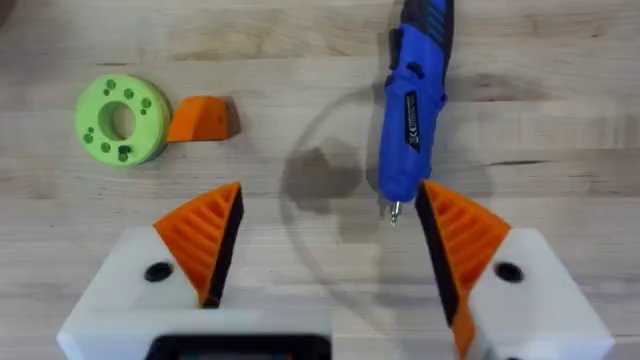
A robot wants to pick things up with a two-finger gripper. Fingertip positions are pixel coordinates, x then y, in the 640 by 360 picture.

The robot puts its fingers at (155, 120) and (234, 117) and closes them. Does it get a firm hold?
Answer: Yes

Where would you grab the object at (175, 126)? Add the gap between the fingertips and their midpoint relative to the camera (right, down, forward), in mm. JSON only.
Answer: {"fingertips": [[155, 126], [235, 118]], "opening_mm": 69, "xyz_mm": [-109, -44, 307]}

